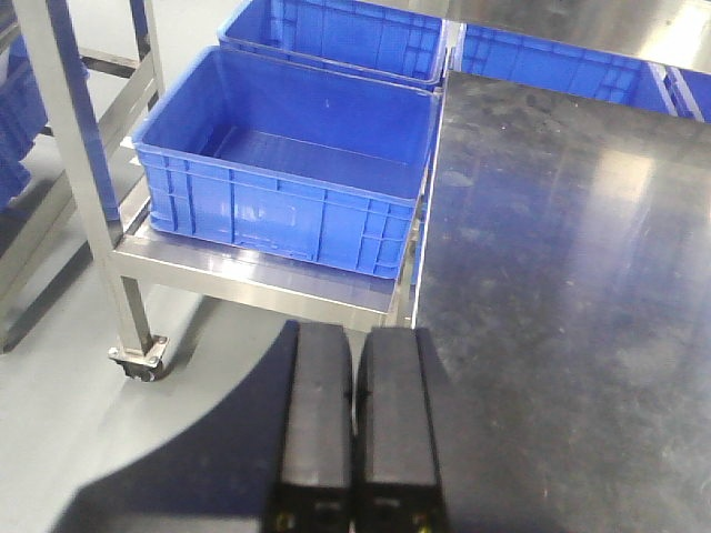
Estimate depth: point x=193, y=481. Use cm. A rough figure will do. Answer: I'd estimate 7 centimeters.
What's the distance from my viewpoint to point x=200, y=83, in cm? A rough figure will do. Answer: Estimated at 98 centimeters.
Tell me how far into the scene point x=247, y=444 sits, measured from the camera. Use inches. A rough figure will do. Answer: Point x=247, y=444 sits about 3 inches away.
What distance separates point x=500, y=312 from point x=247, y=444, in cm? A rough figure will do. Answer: Close to 28 centimeters.
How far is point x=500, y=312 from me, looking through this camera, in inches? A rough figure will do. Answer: Point x=500, y=312 sits about 13 inches away.
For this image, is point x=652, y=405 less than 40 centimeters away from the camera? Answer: Yes.
